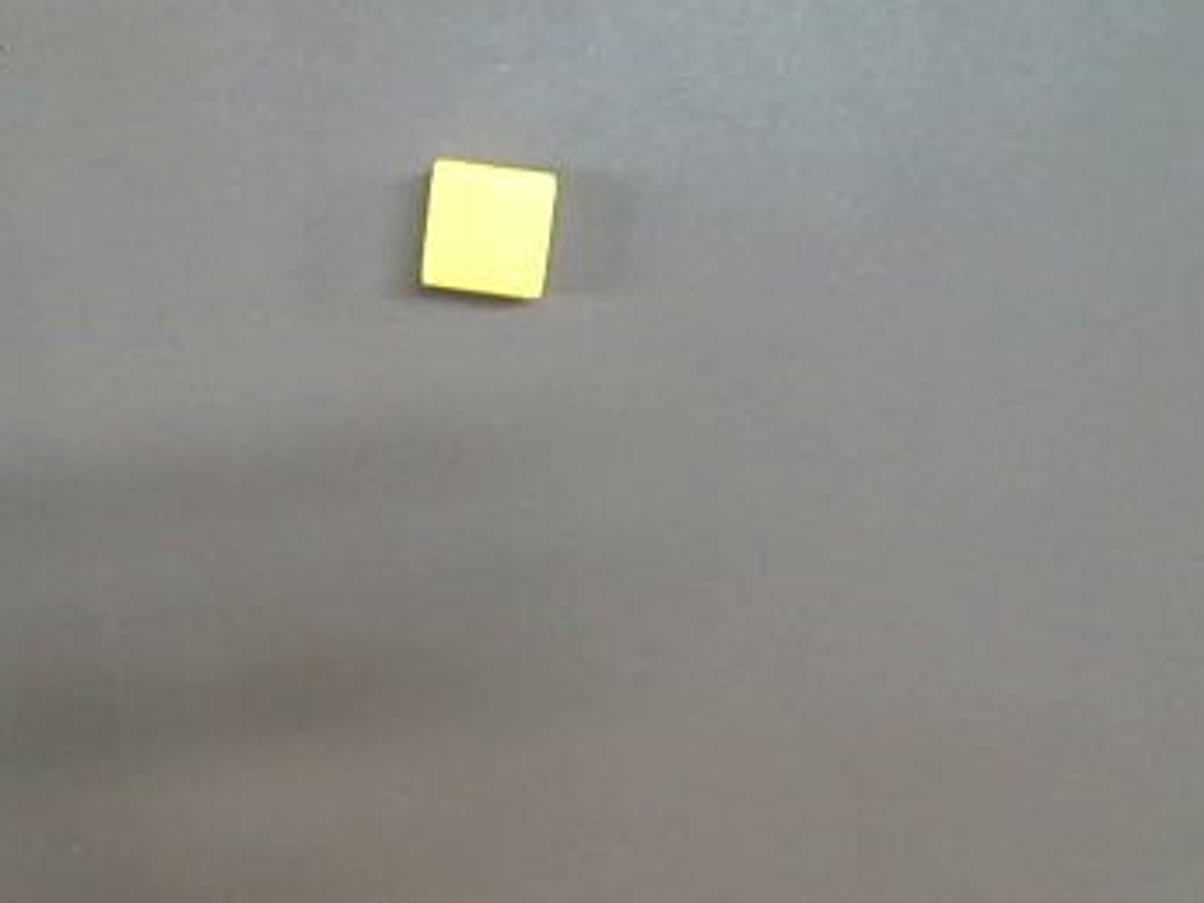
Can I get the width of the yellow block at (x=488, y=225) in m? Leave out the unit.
0.051
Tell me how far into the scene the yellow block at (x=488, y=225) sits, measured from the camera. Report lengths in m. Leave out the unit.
0.559
